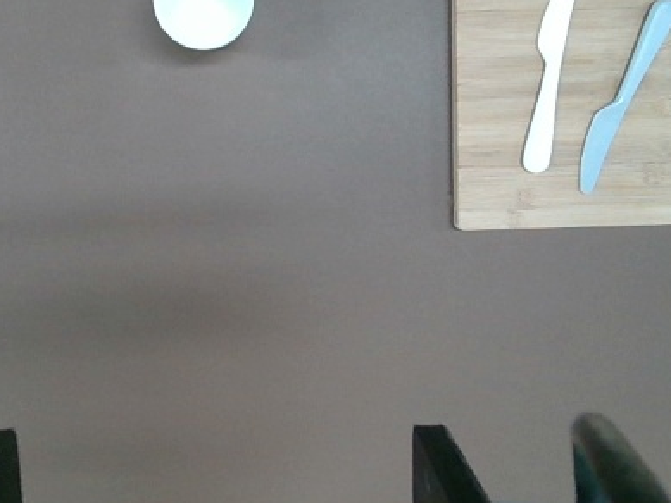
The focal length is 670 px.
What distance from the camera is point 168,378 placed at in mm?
615

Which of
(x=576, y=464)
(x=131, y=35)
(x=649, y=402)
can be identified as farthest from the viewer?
(x=649, y=402)

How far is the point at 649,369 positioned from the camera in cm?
64.6

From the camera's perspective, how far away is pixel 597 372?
643 mm

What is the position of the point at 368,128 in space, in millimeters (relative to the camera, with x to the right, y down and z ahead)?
(28, -109, 586)

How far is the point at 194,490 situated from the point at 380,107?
1.295ft

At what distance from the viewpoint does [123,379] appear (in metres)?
0.612

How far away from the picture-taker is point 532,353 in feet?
2.084

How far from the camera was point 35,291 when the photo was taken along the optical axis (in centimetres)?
59.1

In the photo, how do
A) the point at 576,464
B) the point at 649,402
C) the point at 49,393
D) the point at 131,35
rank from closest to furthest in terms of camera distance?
the point at 576,464 → the point at 131,35 → the point at 49,393 → the point at 649,402

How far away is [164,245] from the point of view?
23.30 inches

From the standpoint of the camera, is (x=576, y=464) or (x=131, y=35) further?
(x=131, y=35)

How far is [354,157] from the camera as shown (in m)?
0.590

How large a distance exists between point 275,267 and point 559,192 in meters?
0.255

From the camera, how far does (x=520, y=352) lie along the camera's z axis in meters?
0.634

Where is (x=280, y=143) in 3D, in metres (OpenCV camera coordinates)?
(-0.049, -0.095, 0.583)

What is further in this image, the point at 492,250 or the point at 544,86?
the point at 492,250

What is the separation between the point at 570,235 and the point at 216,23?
363 mm

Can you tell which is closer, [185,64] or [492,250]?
[185,64]

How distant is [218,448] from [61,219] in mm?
258

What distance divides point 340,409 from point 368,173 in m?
0.219

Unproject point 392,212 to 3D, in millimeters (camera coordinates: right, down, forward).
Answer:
(49, -35, 602)

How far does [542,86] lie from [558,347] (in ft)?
0.767
